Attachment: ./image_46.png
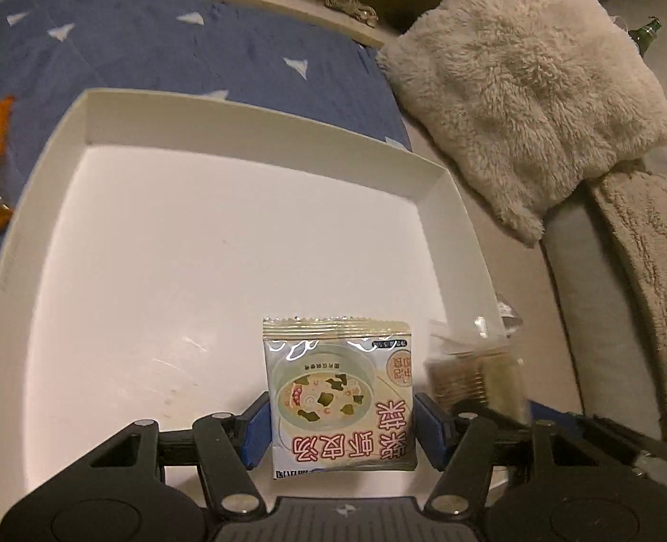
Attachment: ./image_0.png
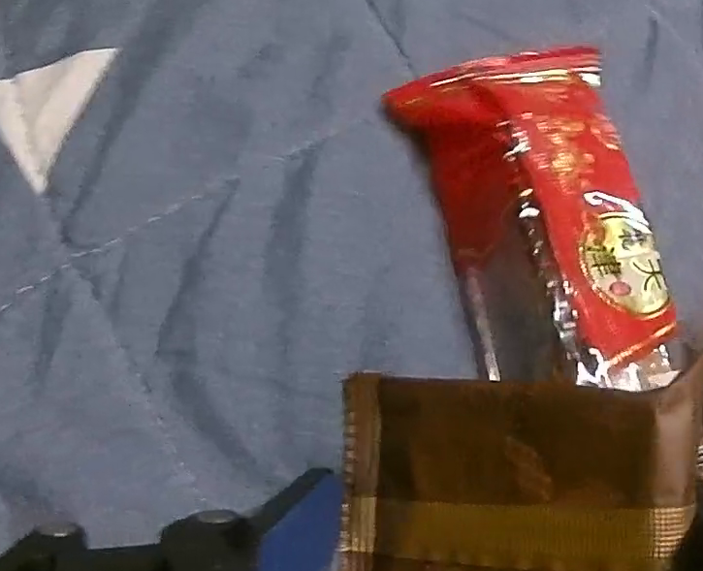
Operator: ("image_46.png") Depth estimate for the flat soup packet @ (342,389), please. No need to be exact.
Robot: ~12 centimeters
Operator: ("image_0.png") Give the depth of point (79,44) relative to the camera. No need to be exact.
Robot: ~18 centimeters
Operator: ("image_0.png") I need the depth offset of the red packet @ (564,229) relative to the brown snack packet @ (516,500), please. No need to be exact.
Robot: ~3 centimeters
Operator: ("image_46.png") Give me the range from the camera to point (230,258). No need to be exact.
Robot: ~23 centimeters
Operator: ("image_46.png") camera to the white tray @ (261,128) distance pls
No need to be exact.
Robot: ~26 centimeters
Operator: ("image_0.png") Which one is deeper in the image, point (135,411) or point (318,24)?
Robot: point (318,24)
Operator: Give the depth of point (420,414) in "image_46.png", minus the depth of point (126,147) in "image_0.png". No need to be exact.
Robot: -5 centimeters
